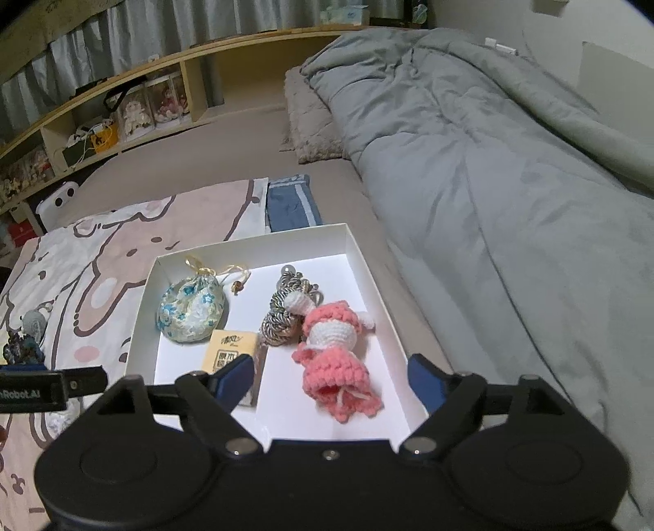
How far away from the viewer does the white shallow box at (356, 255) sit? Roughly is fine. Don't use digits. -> thirty-seven centimetres
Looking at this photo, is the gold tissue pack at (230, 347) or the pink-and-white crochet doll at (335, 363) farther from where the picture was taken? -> the gold tissue pack
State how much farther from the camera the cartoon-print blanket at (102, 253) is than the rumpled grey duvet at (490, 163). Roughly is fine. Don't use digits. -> eleven centimetres
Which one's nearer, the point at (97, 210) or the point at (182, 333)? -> the point at (182, 333)
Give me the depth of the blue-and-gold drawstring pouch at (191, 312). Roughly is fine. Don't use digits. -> thirty-three centimetres
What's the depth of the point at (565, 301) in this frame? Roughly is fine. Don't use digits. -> twenty centimetres
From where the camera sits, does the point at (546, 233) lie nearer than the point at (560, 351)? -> no
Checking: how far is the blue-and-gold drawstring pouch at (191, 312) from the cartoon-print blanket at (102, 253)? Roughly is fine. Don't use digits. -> thirty-three centimetres
